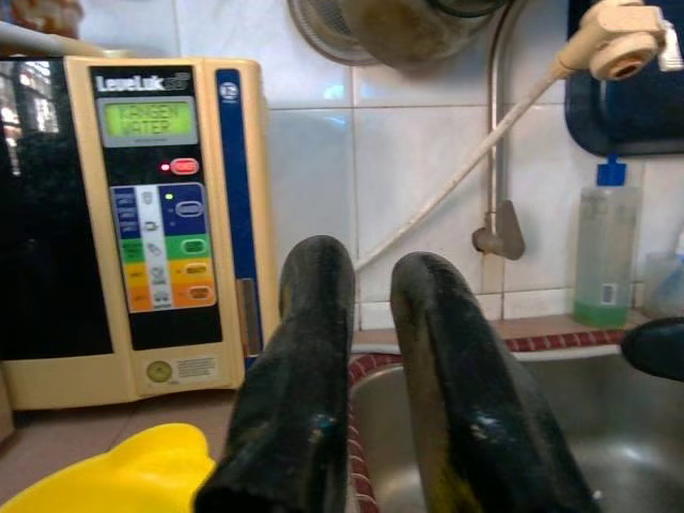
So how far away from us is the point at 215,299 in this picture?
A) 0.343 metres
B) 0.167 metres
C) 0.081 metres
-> A
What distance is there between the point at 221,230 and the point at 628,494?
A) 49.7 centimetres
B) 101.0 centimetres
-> A
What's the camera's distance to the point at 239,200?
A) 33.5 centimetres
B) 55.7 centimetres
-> A
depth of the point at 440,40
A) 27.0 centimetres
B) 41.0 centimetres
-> B
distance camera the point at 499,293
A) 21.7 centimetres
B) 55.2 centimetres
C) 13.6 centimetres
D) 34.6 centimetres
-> B
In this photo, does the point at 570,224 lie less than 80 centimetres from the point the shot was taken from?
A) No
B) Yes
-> B
